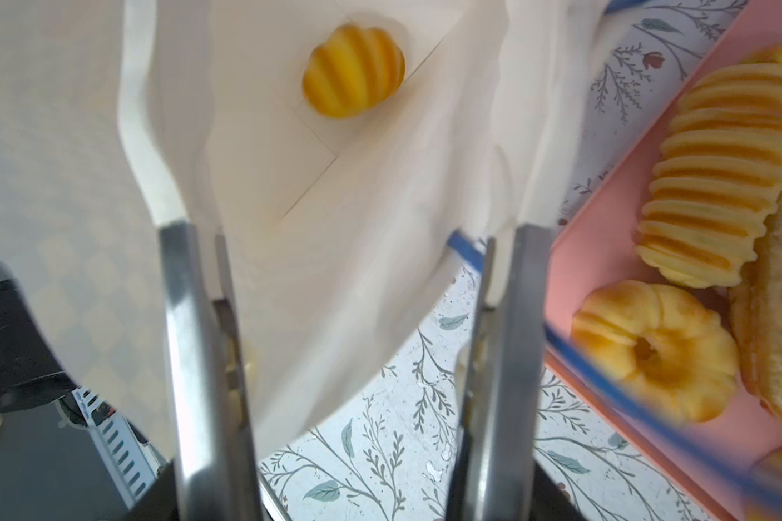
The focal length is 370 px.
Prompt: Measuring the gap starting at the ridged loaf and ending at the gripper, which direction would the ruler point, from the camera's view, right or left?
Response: Left

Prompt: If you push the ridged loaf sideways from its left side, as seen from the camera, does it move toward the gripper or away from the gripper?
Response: Away from the gripper

